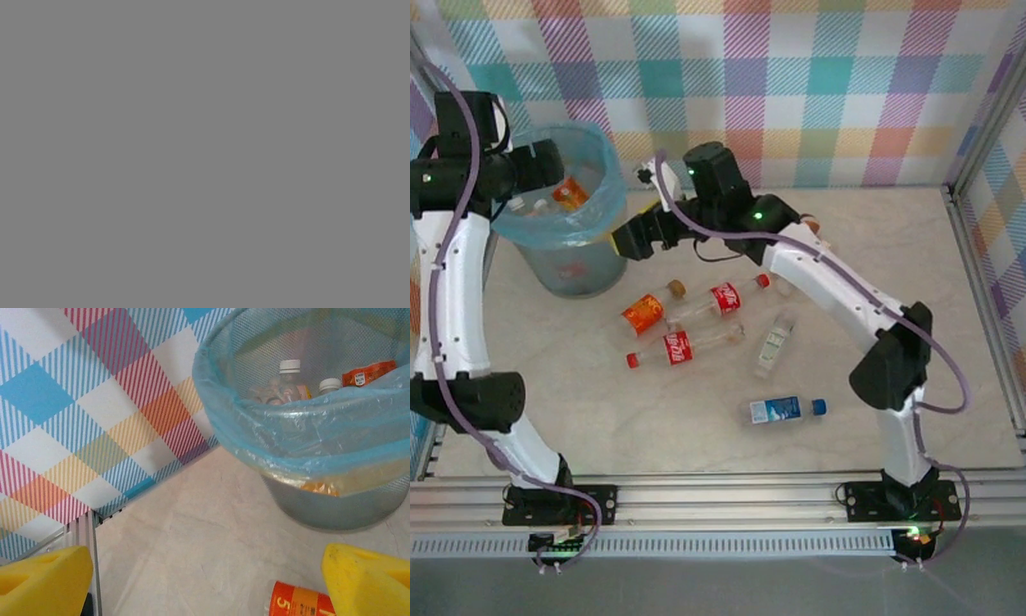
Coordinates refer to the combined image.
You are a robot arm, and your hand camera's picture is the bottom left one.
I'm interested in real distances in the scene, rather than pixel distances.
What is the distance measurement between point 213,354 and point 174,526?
1.125ft

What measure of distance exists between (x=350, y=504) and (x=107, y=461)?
0.495m

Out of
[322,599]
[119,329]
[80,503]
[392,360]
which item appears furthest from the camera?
[80,503]

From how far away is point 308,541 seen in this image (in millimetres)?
394

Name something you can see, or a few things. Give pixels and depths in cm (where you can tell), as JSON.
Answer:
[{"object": "orange bottle", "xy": [301, 600], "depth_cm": 30.1}, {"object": "bin", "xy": [333, 501]}]

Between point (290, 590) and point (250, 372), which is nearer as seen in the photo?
point (290, 590)

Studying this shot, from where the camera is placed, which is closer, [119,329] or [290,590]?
[290,590]

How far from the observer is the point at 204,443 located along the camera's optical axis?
662mm

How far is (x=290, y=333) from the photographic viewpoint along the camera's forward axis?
369 millimetres

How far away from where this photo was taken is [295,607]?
0.977ft

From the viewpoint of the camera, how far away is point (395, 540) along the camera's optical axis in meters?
0.349

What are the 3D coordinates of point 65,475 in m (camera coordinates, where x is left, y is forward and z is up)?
(0.310, 0.570, -0.029)

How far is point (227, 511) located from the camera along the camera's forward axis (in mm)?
487

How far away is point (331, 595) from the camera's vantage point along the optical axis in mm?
88

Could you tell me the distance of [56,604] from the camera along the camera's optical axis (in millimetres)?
73

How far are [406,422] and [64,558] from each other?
0.210m

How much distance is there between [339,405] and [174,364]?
1.315 feet

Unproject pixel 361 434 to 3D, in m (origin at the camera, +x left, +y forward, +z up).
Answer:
(-0.114, 0.178, 0.021)
